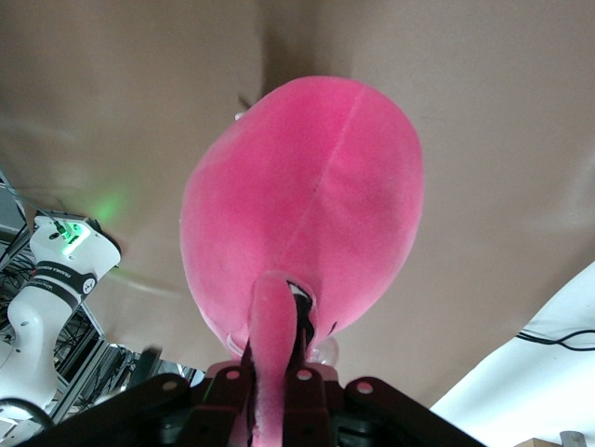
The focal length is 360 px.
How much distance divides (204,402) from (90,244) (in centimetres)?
88.4

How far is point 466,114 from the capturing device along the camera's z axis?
47.6cm

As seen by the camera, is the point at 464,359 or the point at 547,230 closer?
the point at 547,230

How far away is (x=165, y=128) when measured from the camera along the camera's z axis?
23.78 inches

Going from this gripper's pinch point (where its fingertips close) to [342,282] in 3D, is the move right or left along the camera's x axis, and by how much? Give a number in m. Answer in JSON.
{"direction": "right", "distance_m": 0.029}

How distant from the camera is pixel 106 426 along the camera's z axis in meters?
0.093

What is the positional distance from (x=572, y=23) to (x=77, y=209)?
943mm

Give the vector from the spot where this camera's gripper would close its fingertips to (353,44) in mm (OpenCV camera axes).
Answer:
(77, -289, 280)

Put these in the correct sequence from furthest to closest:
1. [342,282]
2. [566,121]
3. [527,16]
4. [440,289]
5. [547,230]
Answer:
[440,289] → [547,230] → [566,121] → [527,16] → [342,282]

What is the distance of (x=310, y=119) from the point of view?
0.183 metres

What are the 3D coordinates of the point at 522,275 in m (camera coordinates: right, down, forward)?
(0.414, 0.088, 0.663)

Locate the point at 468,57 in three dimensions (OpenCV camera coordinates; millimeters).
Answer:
(201, -203, 427)

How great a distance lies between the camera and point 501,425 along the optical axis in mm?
1150

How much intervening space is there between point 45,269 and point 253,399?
0.861 m

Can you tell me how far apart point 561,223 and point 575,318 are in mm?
287

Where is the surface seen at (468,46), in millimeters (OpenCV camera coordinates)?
(196, -212, 418)

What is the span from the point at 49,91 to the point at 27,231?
508 mm

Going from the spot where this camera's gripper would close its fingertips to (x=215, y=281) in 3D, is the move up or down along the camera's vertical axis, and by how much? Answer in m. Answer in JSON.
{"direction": "up", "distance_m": 0.039}

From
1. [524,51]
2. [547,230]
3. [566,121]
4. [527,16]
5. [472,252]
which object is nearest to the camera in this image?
[527,16]

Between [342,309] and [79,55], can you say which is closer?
[342,309]

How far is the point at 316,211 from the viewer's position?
0.540 feet

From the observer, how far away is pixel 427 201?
59.5 centimetres

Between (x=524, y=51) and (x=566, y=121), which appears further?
(x=566, y=121)

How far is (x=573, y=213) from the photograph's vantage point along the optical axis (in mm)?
546

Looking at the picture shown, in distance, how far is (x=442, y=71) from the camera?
445 millimetres

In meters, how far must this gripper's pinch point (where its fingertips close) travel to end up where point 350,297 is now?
0.045

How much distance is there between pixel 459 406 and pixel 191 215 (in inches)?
47.38
